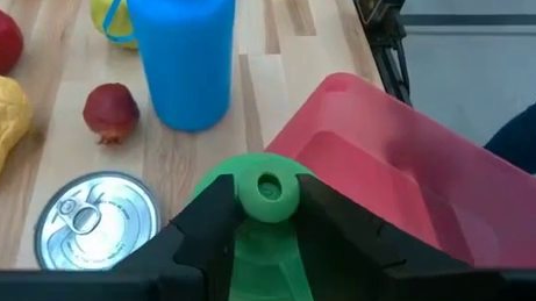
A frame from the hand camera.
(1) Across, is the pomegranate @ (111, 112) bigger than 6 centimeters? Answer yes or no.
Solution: no
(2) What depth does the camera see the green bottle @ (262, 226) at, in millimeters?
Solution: 102
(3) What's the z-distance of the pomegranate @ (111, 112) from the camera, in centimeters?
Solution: 30.8
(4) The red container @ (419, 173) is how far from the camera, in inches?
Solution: 12.4
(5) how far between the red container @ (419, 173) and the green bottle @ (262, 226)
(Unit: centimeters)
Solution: 25.9
